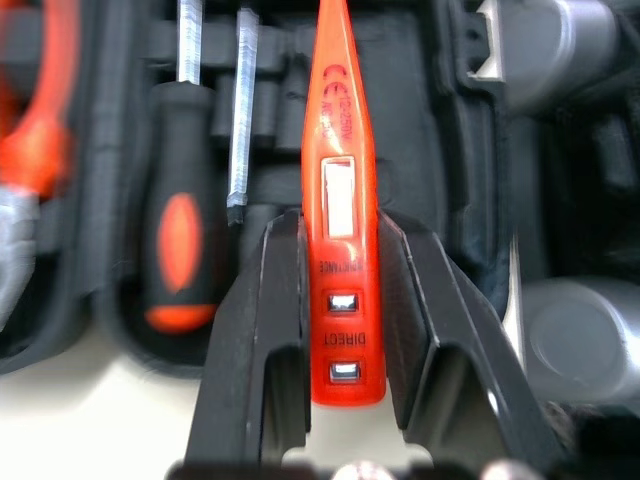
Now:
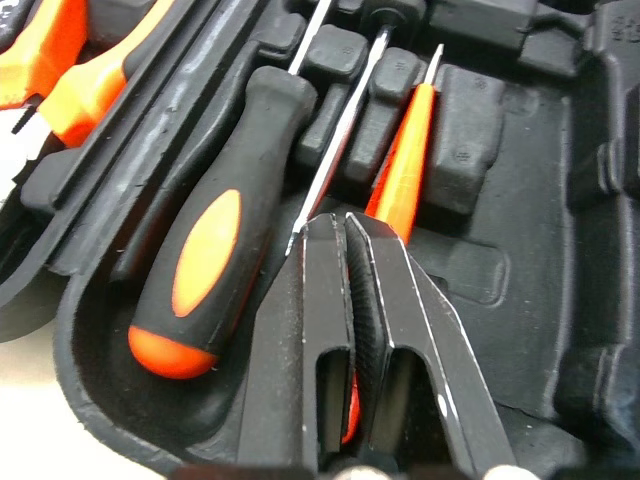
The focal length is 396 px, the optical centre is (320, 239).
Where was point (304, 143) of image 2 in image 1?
[214, 133]
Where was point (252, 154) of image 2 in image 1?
[178, 161]
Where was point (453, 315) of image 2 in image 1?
on the gripper
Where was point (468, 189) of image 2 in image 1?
hidden
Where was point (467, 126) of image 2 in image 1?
hidden
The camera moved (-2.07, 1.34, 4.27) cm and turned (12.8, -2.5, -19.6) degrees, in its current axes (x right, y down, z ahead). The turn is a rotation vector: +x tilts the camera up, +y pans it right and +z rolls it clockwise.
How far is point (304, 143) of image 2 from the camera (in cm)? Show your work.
Match in image 1: (214, 133)
Lens distortion: small
Without the rotation = (214, 133) rotated by (-12.8, 2.5, 19.6) degrees = (261, 198)
Shift in y = 198 - 143 = 55 px
Pixels from centre = 198 - 239 = -41 px
Depth = (focal length * move down - pixels from centre * move ahead) / shift = (396 * 1.34 - (-41) * 4.27) / 55 = (530.64 - (-175.07)) / 55 = 705.71 / 55 = 12.8 cm
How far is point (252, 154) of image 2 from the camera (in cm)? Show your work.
Match in image 1: (178, 161)
Lens distortion: small
Without the rotation = (178, 161) rotated by (-12.8, 2.5, 19.6) degrees = (219, 211)
Shift in y = 211 - 154 = 57 px
Pixels from centre = 211 - 239 = -28 px
Depth = (focal length * move down - pixels from centre * move ahead) / shift = (396 * 1.34 - (-28) * 4.27) / 57 = (530.64 - (-119.56)) / 57 = 650.2 / 57 = 11.4 cm
